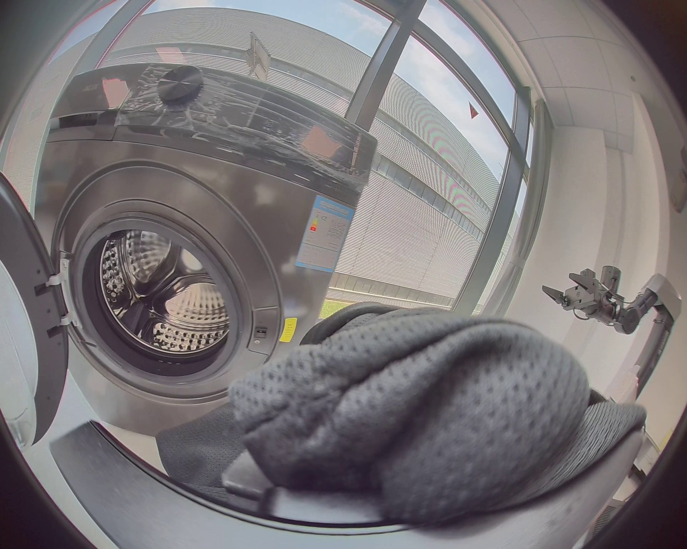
Depth reading at the point at <458, 303>?
Options: 1.36 m | 2.33 m

1.36 m

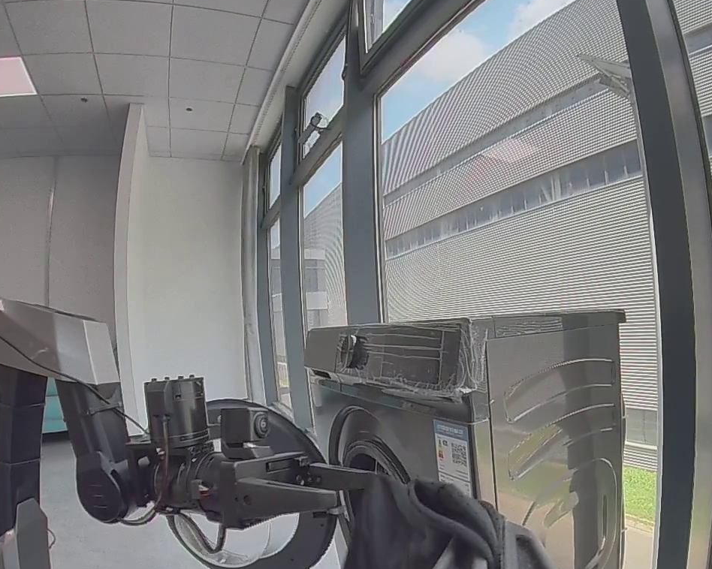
Depth reading at the point at <312, 90>?
Options: 3.23 m | 5.58 m | 1.87 m | 9.65 m

3.23 m

